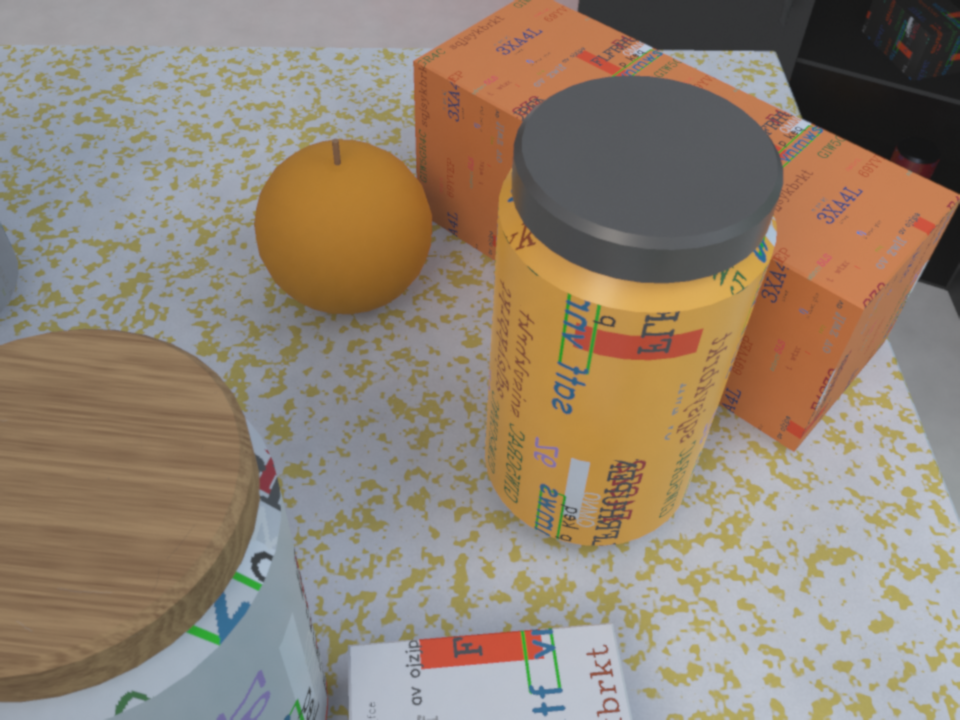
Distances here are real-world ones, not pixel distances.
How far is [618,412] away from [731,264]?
5.4 centimetres

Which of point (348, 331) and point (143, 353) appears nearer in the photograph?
point (143, 353)

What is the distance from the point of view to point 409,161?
45.4 centimetres

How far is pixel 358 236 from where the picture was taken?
34.7cm

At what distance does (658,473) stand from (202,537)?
0.512ft

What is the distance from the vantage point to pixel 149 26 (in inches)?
74.38

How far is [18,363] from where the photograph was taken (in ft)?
0.66

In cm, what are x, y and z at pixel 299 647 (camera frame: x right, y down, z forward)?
(-4.3, 6.9, 23.2)

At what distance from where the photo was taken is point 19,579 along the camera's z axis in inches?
6.72

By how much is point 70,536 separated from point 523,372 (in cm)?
13.2

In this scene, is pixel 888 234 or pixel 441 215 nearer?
pixel 888 234

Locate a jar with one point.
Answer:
(621, 299)

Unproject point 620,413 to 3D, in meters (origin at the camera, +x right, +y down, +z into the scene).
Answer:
(0.038, 0.015, 0.265)

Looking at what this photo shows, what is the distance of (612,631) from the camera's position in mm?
281

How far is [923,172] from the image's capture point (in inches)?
59.11

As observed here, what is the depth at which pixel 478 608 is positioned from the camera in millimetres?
312

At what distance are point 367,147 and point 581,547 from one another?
16.7 centimetres

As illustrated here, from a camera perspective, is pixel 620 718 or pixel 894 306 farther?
pixel 894 306
